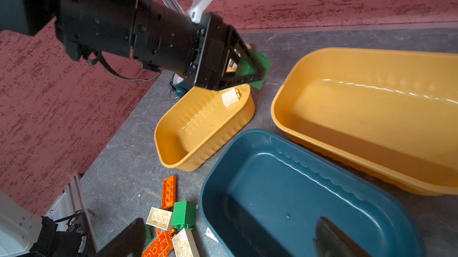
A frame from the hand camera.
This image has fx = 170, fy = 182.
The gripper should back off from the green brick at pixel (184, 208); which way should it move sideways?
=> right
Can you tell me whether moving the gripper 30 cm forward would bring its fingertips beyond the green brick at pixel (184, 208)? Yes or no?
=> yes
